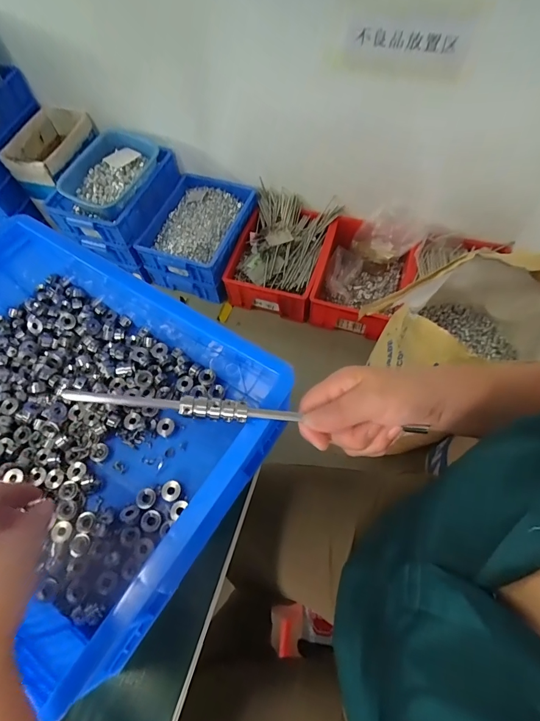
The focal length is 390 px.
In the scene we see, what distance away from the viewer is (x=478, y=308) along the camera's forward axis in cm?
100.6

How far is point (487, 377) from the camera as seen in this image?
13.67 inches

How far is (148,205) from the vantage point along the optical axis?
4.841 ft

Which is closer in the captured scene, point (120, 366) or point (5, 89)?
point (120, 366)

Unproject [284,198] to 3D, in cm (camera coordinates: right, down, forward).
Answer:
(6.0, -64.8, 154.9)

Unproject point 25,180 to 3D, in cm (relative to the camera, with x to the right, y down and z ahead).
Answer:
(-90.3, -66.4, 143.1)

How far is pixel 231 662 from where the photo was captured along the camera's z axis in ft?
1.775

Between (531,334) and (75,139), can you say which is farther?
(75,139)

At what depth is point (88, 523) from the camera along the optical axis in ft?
1.265

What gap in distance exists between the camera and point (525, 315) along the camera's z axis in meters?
0.889

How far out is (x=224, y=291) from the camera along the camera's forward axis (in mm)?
1458

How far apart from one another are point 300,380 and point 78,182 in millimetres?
1111

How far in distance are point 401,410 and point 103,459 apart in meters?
0.316

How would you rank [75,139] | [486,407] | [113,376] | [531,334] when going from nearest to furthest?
[486,407] → [113,376] → [531,334] → [75,139]

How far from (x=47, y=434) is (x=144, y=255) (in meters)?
1.117

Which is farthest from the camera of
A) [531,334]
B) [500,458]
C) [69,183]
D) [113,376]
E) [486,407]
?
[69,183]

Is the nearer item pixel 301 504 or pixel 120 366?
pixel 120 366

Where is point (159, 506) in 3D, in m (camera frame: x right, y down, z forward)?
(-0.112, 0.148, 0.391)

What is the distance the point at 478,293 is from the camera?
92.5cm

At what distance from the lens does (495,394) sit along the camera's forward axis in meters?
0.338

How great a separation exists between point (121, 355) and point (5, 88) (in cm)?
161.2

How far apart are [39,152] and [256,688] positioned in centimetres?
187.7

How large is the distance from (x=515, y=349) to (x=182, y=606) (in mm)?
940
